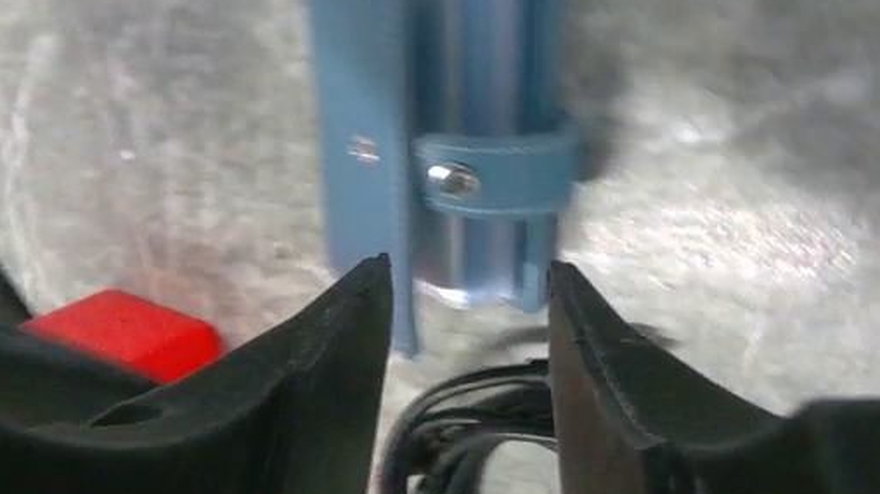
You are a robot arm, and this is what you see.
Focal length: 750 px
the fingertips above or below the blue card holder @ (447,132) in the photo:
below
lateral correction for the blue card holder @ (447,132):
6 millimetres to the left
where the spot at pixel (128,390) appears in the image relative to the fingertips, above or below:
below
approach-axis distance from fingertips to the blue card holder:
43 millimetres
